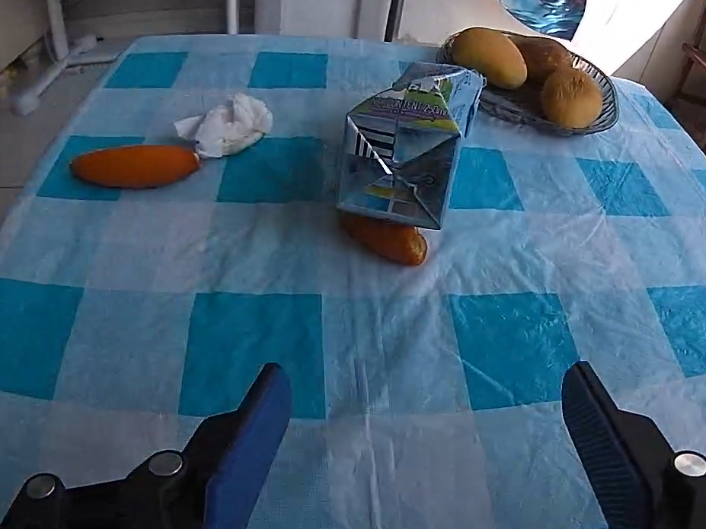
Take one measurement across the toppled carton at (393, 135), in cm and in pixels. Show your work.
True span ≈ 4.3 cm
Opposite edges: (346, 122), (457, 155)
Span in pixels = √((457 - 346)² + (155 - 122)²) = 116 px
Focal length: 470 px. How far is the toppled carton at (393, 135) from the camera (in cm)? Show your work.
Depth = focal length · true span / span in pixels = 470 · 4.3 / 116 = 17.4 cm
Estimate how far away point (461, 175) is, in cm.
26.7
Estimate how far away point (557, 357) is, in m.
0.193
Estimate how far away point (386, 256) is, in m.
0.211
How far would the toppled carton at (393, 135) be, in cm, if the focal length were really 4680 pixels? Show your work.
Depth = focal length · true span / span in pixels = 4680 · 4.3 / 116 = 173.5 cm
